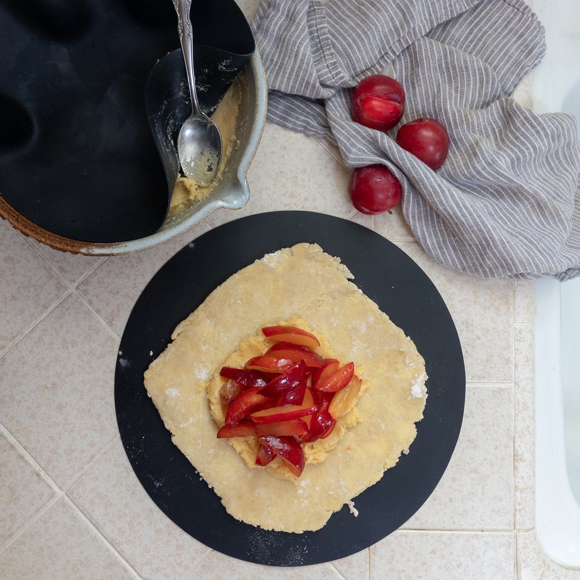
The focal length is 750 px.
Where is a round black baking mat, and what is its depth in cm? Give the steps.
Location: (378, 287)
Opposite edges: (152, 498), (422, 272)
Span in pixels = √((422 − 152)² + (498 − 272)²) = 352 px
True span ≈ 33.0 cm
Depth = focal length × true span ÷ span in pixels = 750 × 33.0 ÷ 352 = 70.3 cm
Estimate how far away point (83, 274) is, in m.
0.70
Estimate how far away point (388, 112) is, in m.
0.69
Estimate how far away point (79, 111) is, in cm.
61.0
